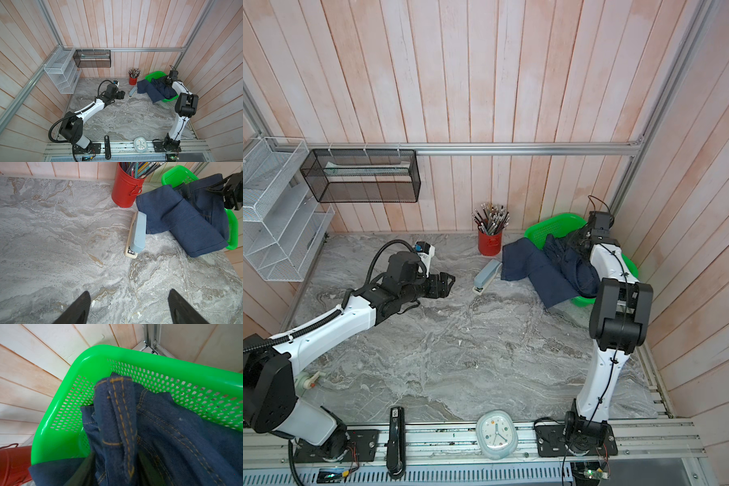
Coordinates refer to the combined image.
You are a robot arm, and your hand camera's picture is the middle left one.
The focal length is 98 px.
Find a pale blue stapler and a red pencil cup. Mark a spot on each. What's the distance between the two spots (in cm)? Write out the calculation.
Pale blue stapler: pixel (136, 235), depth: about 26.5 cm
Red pencil cup: pixel (125, 188), depth: about 29.2 cm
Difference in the image plane: about 13.5 cm
Depth difference = 29.2 - 26.5 = 2.7 cm
Total distance = sqrt(difference in the image plane^2 + depth difference^2) = sqrt(13.5^2 + 2.7^2) = 13.8 cm
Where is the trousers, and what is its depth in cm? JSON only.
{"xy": [181, 221], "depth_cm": 32.3}
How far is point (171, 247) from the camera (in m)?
0.370
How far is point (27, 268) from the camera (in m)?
0.211
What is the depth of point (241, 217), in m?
0.468
